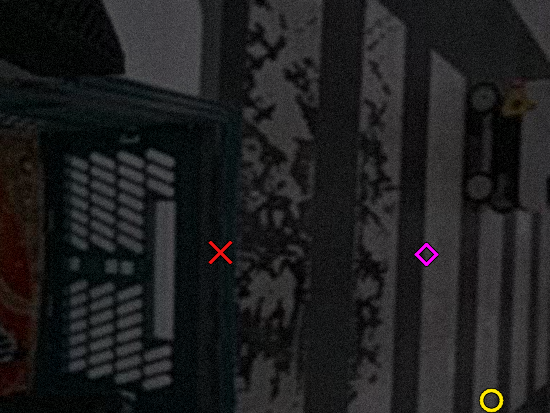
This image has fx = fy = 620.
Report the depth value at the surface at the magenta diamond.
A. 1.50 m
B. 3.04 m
B.
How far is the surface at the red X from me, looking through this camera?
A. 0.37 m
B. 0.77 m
A.
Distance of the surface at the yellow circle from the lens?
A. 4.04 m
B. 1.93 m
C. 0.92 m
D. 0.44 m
A.
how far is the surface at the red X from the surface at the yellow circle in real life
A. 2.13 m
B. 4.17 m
B.
